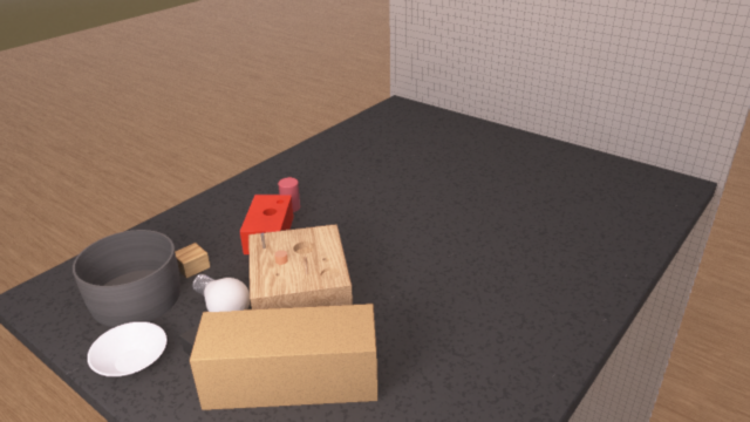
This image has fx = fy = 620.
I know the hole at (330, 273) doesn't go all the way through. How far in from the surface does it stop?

5 millimetres.

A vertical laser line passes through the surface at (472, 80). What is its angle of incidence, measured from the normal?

90 deg.

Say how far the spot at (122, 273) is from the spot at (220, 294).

208 millimetres.

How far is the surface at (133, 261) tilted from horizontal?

84 deg.

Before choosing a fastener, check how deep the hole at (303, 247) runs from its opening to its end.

11 millimetres.

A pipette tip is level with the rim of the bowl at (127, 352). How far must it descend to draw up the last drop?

22 millimetres.

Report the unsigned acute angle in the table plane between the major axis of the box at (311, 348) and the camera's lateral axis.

3 deg.

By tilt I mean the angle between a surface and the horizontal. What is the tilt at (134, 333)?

42 deg.

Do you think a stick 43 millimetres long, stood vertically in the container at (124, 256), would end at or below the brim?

Yep.

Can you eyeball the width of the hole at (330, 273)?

26 millimetres.

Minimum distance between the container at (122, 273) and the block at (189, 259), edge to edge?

9 millimetres.

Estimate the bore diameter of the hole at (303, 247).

30 millimetres.

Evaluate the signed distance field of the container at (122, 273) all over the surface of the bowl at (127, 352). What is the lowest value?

19 millimetres.

